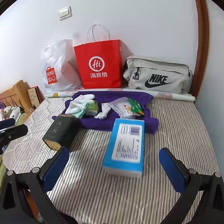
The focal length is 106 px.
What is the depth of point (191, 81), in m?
0.541
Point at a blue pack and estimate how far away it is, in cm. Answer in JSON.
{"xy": [126, 146], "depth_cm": 24.7}
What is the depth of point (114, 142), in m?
0.259
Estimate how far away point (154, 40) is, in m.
0.443
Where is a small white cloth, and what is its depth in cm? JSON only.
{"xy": [104, 112], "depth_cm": 40.8}
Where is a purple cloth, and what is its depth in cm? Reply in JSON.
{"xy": [112, 95], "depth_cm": 50.2}
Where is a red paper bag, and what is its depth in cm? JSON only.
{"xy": [99, 64], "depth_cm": 49.5}
